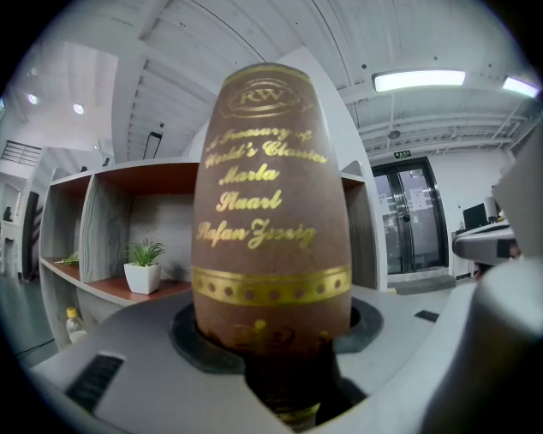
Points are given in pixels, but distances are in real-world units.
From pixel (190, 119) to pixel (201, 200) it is 91 inches.
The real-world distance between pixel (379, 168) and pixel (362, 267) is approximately 130 inches.
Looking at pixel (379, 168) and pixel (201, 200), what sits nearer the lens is pixel (201, 200).
